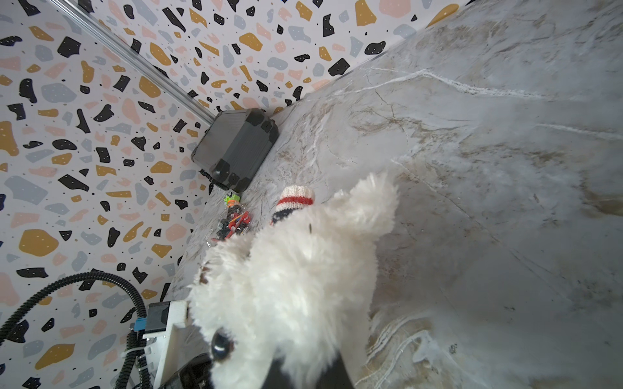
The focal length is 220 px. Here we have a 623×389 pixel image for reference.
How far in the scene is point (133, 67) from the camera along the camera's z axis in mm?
716

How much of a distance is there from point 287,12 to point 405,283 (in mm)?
579

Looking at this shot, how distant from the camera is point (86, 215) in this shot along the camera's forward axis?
59.9 centimetres

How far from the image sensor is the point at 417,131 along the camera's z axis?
0.336 meters

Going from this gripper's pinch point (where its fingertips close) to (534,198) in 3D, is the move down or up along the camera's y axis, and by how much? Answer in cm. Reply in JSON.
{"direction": "up", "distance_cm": 4.4}

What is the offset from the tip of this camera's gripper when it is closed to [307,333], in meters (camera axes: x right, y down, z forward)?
(0.001, -0.006, -0.021)

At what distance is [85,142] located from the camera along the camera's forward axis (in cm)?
61.9

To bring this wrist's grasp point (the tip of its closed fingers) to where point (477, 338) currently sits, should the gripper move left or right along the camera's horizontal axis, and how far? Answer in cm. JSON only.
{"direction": "right", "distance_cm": 15.2}

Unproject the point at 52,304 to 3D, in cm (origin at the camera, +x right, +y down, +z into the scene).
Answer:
(-61.9, 25.8, 53.4)

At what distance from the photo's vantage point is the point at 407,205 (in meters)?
0.293

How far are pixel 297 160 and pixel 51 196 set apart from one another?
25.03 inches

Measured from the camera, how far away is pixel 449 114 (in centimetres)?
31.4

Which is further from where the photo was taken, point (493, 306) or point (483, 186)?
point (483, 186)

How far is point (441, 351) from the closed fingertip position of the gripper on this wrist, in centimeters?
19.1

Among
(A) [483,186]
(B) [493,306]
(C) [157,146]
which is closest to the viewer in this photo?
(B) [493,306]

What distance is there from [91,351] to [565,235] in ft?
3.075

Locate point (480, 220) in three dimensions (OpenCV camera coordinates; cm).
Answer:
(18.4, 2.8, 23.3)

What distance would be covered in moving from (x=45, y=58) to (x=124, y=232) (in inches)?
18.77

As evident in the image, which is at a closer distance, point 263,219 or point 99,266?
point 263,219

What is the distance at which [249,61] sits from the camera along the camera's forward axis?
0.638m

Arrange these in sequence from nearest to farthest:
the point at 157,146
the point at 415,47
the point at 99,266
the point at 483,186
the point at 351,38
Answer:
the point at 483,186
the point at 415,47
the point at 351,38
the point at 99,266
the point at 157,146

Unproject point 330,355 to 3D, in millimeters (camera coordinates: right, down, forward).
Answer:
(7, 46, 66)

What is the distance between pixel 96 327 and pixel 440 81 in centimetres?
95.0

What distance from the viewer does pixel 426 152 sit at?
0.310 metres

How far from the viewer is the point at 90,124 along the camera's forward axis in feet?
2.062

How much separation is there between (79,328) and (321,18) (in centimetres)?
93.4

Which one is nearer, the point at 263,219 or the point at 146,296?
the point at 263,219
